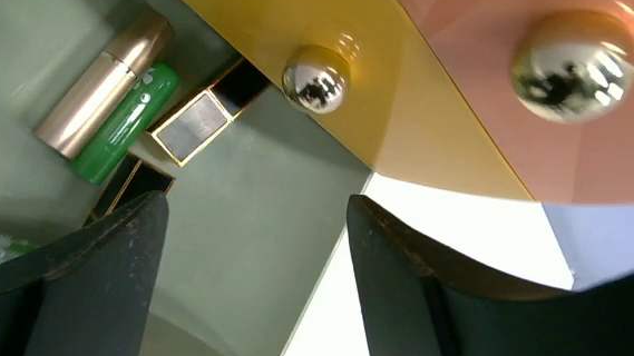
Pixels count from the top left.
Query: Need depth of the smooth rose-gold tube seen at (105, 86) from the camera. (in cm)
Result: 20.2 centimetres
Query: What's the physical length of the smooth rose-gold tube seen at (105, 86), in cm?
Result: 8.1 centimetres
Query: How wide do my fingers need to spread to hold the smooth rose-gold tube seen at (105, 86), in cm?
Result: 2.1 centimetres
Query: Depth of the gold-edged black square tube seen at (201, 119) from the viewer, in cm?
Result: 22.6 centimetres
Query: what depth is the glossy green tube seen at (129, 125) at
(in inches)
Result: 8.2 inches
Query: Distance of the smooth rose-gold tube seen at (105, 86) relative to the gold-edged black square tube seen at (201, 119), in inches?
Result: 1.9 inches
